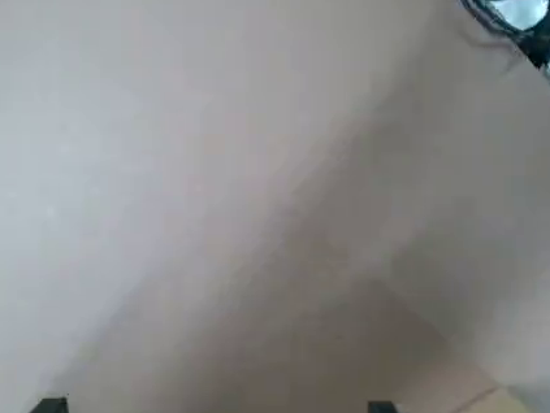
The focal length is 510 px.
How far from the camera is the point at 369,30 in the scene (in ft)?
1.659

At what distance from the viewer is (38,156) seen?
0.483 metres

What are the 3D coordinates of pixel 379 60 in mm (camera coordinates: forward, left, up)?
(510, -101, 142)

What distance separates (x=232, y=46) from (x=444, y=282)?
0.329m

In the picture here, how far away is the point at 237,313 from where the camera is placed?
1.726ft

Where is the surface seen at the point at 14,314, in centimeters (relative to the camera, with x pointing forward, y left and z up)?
(49.9, 26.9, -11.2)

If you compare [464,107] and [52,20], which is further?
[464,107]

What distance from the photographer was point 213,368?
0.531m

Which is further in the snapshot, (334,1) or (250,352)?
(250,352)

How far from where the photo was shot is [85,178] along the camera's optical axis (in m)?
0.491

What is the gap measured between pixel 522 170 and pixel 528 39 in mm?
129

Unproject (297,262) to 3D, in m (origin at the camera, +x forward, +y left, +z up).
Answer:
(0.526, -0.023, -0.059)

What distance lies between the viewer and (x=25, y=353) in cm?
50.5

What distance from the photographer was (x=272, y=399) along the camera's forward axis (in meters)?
0.543

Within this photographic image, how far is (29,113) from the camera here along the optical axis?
1.567 ft

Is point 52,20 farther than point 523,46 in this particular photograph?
No

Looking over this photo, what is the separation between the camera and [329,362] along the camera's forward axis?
0.545 metres

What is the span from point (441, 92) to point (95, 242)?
378mm

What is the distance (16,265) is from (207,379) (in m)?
0.232

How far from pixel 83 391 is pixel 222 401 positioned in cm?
15.0

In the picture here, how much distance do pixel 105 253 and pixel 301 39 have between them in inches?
11.25
